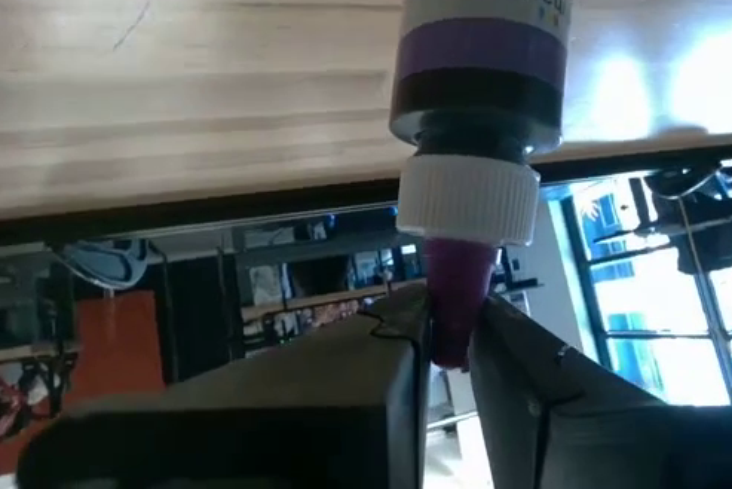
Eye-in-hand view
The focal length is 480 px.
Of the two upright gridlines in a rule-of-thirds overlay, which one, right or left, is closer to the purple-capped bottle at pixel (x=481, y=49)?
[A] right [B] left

A

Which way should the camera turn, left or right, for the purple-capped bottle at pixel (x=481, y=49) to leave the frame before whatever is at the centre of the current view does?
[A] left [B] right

A

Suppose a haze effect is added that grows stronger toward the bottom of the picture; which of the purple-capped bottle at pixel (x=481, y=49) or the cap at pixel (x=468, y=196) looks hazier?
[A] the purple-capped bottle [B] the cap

B

